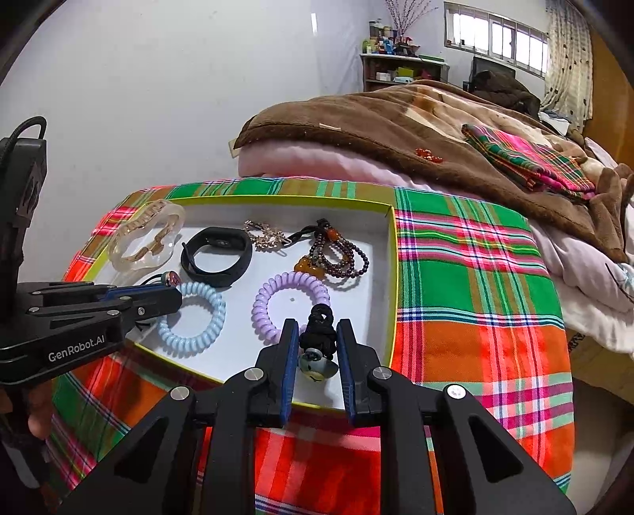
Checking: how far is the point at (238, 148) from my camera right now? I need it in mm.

458 mm.

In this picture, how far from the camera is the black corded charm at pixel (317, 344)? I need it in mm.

113 mm.

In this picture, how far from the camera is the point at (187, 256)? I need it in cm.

18.5 cm.

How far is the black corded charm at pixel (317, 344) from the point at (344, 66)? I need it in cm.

206.0 cm.

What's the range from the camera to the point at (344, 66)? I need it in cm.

141.3 cm.

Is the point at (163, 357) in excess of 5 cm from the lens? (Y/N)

Y.

